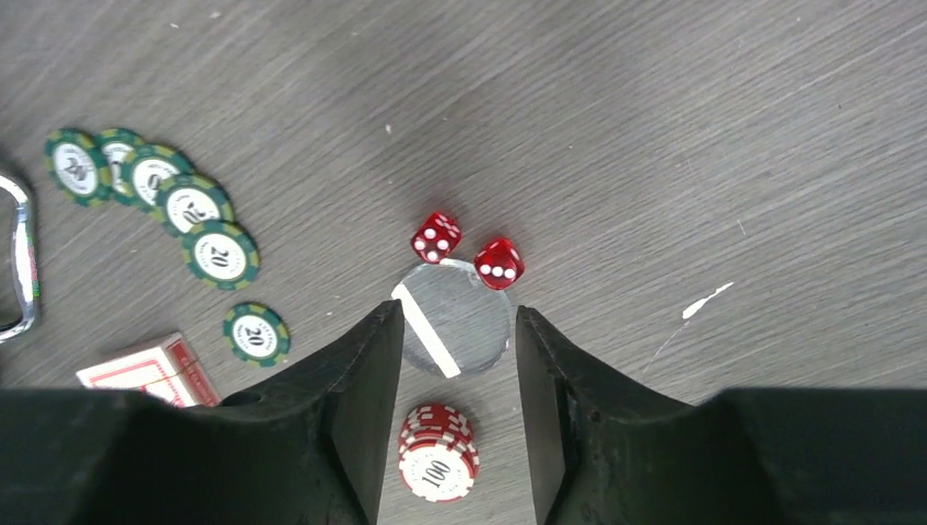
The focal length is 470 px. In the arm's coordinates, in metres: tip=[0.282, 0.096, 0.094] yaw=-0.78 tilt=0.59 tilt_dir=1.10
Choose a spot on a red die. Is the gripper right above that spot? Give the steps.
Red die: at (496, 261)
Going straight down, the gripper lands at: (489, 256)
Gap right in the picture ≈ 0.004 m
Gap up in the picture ≈ -0.002 m
Picture right, in the arm's axes = (cos(yaw), sin(yaw)) = (cos(-0.78), sin(-0.78)) = (0.711, -0.703)
Picture up, in the arm's axes = (-sin(yaw), cos(yaw)) = (0.703, 0.711)
Move = gap right × picture right + gap up × picture up = 0.004 × (0.711, -0.703) + (-0.002) × (0.703, 0.711) = (0.001, -0.004) m
Target = tip + move = (0.282, 0.096) + (0.001, -0.004) = (0.283, 0.092) m
Distance to move = √(0.001² + (-0.004)²) = 0.004 m
Lined up (within 0.02 m)? 0.004 < 0.02, so yes
